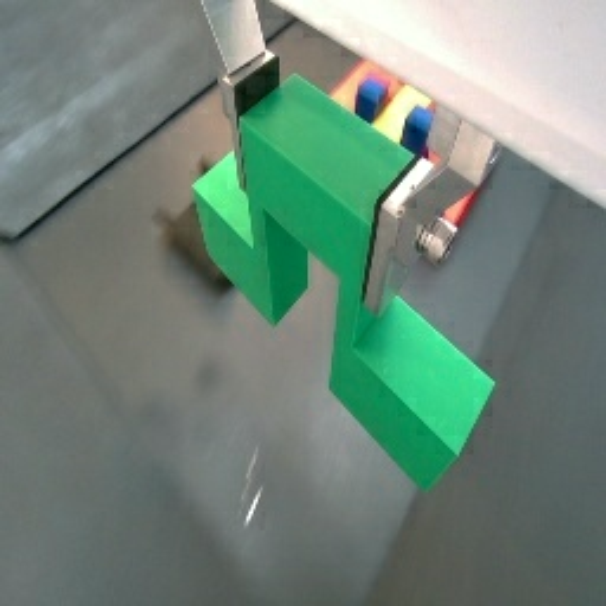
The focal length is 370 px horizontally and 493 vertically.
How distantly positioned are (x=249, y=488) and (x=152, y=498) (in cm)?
9.0

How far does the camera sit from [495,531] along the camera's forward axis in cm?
31.3

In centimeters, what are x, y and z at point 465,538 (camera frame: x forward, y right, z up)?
(30.8, 14.2, -14.9)

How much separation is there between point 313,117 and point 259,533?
30.3 cm

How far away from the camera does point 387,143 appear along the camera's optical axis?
12.8 cm

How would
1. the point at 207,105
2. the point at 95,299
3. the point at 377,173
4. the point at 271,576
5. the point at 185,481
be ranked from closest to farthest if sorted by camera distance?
the point at 377,173 → the point at 271,576 → the point at 185,481 → the point at 95,299 → the point at 207,105

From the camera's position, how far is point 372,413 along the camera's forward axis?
0.168 metres

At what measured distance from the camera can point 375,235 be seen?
117mm

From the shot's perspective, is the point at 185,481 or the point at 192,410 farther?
the point at 192,410

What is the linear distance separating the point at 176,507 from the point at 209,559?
0.049m

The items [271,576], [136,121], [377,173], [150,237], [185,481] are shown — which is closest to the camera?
[377,173]

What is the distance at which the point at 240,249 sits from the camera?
19.4 cm

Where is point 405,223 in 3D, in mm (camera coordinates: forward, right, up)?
(105, 31, 17)

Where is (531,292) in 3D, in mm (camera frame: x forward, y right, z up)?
(434, 278, 9)

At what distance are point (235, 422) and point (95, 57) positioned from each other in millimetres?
471

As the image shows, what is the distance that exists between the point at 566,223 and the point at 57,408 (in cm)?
62.5

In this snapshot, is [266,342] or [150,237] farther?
[150,237]

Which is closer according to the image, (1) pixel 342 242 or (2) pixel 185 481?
(1) pixel 342 242

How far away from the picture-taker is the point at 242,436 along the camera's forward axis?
386 millimetres

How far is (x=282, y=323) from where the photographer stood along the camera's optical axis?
0.445 metres

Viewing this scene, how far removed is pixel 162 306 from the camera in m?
0.456

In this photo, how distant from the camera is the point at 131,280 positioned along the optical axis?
47.4 cm

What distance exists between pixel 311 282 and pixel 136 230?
0.823 ft
